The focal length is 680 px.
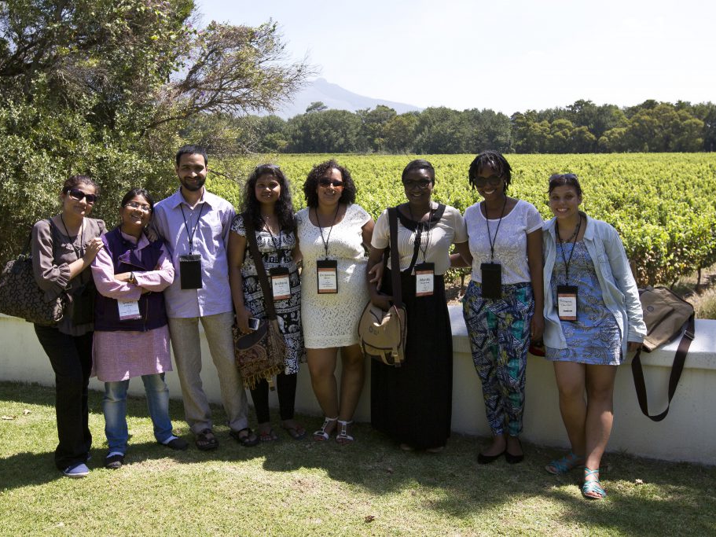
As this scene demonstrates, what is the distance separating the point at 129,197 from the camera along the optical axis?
376 centimetres

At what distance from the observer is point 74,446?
3761 mm

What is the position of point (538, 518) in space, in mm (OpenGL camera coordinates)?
(870, -1204, -3294)

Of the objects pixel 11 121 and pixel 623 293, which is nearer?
pixel 623 293

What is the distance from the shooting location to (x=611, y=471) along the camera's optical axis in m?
3.83

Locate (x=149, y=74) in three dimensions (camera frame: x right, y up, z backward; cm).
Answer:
(-331, 309, -1075)

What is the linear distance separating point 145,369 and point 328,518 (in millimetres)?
1366

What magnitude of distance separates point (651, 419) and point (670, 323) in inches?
21.9

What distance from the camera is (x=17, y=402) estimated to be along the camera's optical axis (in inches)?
198

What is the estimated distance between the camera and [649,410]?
394 cm

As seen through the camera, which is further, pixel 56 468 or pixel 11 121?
pixel 11 121

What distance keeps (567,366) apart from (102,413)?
324cm

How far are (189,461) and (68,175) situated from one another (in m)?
6.04

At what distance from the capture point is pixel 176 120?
12.0 metres

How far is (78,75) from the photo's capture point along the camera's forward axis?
9811mm

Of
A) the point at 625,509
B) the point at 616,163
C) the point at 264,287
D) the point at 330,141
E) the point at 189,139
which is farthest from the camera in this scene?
the point at 330,141

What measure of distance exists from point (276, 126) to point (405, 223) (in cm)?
2845

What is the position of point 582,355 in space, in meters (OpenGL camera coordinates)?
(1.20, -0.47, -3.66)

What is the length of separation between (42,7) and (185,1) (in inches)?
106

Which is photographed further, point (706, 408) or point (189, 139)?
point (189, 139)

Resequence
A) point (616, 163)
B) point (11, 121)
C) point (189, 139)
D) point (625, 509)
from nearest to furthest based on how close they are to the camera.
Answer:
point (625, 509) < point (11, 121) < point (189, 139) < point (616, 163)

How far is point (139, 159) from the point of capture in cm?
982

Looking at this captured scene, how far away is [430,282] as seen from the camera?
3.93 m
